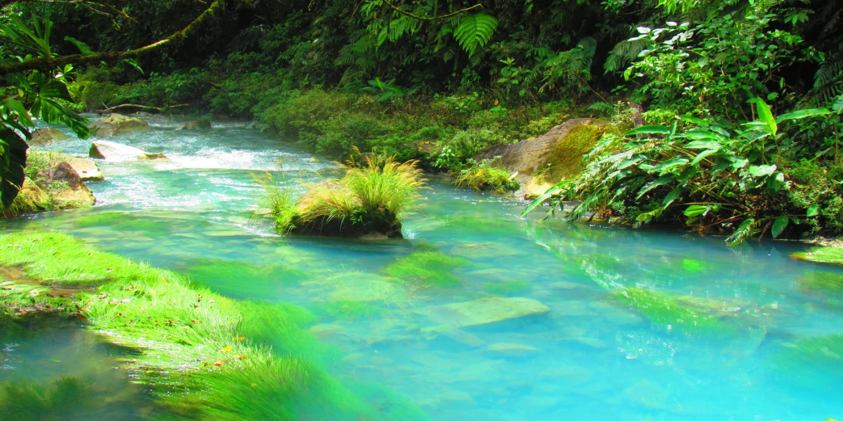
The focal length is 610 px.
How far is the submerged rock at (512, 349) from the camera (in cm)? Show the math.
Opposite edges: (486, 349), (537, 349)
Actual size ~ 30.6 cm
Size in pixels = 537 - 486 = 51 px
Depth = focal length * actual size / size in pixels = 610 * 30.6 / 51 = 366.0 cm
